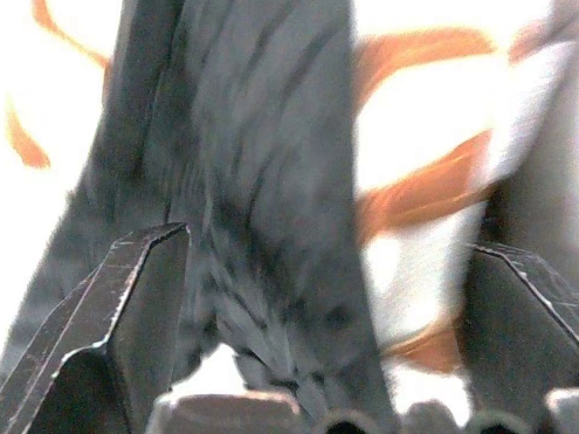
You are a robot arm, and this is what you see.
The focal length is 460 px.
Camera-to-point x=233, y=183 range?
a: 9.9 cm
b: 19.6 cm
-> a
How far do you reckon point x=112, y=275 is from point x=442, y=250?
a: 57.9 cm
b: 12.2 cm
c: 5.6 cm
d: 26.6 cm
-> c
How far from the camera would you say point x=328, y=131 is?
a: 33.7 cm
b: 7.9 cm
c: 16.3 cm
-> b
